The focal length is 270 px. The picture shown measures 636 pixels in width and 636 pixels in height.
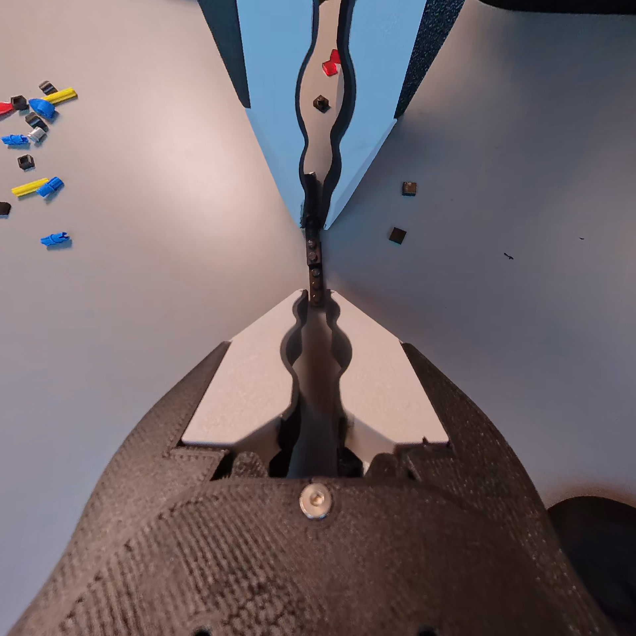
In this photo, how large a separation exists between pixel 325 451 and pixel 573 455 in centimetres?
12.4

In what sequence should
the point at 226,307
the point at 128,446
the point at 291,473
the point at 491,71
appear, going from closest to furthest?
the point at 128,446 < the point at 291,473 < the point at 226,307 < the point at 491,71

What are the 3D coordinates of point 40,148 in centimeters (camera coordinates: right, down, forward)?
(-19.3, -11.7, 18.5)

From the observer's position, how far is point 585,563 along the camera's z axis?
110 mm

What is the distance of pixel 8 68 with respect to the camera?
203 millimetres

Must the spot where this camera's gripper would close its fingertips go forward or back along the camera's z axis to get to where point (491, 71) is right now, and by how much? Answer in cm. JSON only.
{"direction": "forward", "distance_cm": 3.7}

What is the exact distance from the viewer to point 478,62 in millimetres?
192

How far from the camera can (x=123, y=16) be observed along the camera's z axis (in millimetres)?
212

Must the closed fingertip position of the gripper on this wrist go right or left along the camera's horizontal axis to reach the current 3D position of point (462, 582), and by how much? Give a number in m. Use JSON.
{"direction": "right", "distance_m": 0.022}

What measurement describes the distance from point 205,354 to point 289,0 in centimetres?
14.9

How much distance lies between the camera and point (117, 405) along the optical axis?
0.145m

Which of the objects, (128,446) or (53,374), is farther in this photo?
(53,374)

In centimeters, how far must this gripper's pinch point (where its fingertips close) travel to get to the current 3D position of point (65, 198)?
17.9

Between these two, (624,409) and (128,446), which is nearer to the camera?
(128,446)

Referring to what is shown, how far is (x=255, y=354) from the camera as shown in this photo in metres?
0.090

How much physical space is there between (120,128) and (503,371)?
11.51 inches

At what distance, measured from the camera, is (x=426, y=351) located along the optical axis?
148 mm

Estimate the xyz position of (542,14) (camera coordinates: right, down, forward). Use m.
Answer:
(0.168, -0.228, 0.200)

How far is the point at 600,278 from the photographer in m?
0.154

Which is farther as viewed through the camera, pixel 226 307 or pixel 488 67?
pixel 488 67

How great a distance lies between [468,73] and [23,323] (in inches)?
13.13

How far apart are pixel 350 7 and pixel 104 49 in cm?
23.4

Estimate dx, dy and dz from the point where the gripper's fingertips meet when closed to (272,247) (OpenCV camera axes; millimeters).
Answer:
(-28, -29, 12)

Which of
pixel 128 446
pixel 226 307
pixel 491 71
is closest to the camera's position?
pixel 128 446

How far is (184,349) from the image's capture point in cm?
15.1

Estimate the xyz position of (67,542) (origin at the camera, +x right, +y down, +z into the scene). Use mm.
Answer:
(-122, 110, 130)

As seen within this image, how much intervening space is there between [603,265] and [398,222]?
120mm
